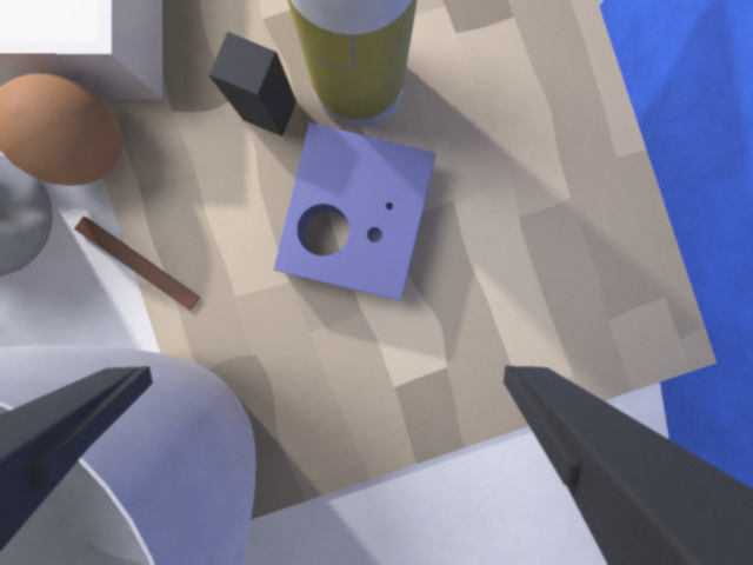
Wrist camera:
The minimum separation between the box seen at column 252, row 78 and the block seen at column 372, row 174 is 0.9 inches.
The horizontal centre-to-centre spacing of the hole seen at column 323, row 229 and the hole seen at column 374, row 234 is 1.4 inches.
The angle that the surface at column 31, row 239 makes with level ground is 88 deg.
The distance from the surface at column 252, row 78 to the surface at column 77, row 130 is 4.3 inches.
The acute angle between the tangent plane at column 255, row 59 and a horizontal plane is 0 deg.
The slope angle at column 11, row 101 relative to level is 9 deg.
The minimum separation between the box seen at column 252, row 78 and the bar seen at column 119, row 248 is 4.9 inches.
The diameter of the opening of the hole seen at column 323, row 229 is 1.4 inches.
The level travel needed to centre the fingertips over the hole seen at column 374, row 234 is 2.2 inches.
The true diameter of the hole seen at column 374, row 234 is 0.4 inches.
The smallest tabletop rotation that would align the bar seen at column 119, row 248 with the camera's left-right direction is 35 deg.
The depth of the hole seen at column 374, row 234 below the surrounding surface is 0.3 inches.
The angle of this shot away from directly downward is 1 deg.
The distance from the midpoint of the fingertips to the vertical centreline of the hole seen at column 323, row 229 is 2.4 inches.
